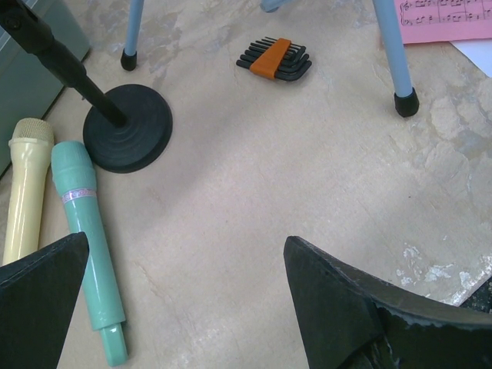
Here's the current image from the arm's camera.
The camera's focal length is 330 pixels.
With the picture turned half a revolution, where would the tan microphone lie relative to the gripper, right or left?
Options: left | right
right
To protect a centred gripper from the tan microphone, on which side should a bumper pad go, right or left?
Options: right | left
left
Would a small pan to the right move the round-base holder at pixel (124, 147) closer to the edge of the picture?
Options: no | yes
yes
